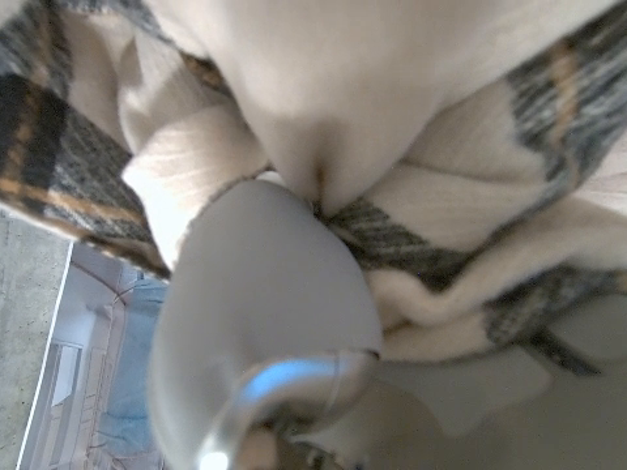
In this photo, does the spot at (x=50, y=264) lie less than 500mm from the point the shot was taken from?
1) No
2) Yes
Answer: 1
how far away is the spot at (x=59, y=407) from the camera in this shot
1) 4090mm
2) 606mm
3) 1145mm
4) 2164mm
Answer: 2
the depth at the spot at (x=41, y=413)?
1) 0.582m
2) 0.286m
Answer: 1
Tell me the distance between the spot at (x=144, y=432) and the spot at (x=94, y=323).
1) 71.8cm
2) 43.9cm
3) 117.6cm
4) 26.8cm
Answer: 4
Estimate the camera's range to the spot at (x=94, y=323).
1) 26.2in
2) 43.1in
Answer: 1
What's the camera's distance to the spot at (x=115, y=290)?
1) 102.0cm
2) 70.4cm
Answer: 2
